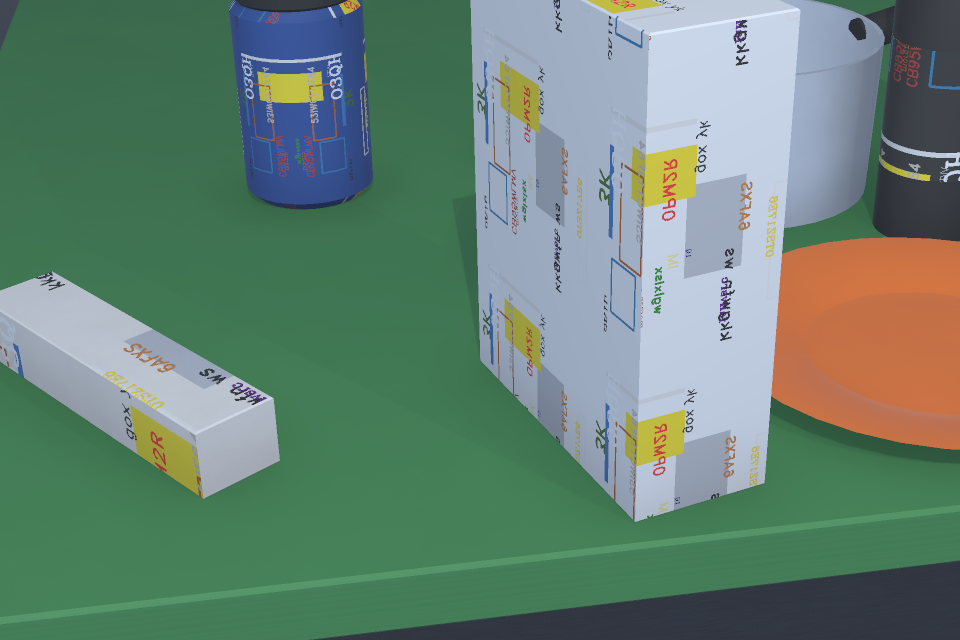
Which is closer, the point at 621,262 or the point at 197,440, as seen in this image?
the point at 621,262

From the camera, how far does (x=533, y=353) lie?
27.53 inches

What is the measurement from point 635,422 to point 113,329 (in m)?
0.267

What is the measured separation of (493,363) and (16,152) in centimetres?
45.4

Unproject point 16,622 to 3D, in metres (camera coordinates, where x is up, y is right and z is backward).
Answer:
(-0.118, -0.181, -0.594)

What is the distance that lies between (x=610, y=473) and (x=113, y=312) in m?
0.264

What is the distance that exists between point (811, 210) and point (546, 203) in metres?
0.300

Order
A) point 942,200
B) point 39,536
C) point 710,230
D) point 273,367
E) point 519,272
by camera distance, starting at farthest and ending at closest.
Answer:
1. point 942,200
2. point 273,367
3. point 519,272
4. point 39,536
5. point 710,230

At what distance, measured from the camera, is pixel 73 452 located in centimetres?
69.8

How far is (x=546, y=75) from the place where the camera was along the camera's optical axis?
0.624 m

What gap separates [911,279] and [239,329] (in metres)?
0.360

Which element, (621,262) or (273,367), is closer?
(621,262)

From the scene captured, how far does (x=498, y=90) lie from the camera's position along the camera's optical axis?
0.671 metres

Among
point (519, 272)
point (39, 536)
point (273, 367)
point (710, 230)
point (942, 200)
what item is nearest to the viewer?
point (710, 230)

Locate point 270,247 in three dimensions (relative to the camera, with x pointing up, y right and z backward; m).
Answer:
(0.043, -0.123, -0.891)

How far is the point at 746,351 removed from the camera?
0.624 m

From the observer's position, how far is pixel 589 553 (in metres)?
0.623

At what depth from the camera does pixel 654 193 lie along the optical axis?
22.46 inches

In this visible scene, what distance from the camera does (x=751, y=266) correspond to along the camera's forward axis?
606 millimetres

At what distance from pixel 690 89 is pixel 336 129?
15.56 inches

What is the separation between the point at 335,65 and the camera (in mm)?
899

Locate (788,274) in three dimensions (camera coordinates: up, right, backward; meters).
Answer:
(0.024, 0.166, -0.815)

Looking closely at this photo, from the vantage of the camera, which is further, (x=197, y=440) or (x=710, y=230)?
(x=197, y=440)
